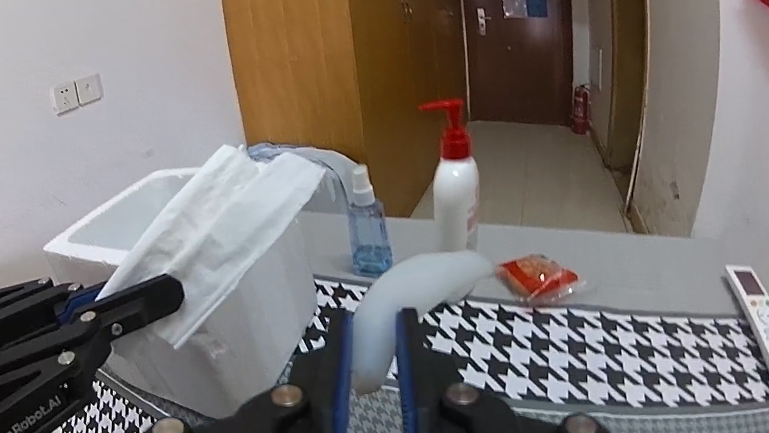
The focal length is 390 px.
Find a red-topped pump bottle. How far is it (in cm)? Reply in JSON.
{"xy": [454, 192], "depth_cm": 34.0}
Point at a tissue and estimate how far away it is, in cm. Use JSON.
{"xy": [224, 230], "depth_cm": 17.3}
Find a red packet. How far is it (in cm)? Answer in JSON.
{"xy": [537, 278], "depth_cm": 37.2}
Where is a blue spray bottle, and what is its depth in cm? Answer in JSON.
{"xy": [368, 230], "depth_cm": 42.9}
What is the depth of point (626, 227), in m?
1.783
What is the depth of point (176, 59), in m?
1.254
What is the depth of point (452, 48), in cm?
297.9
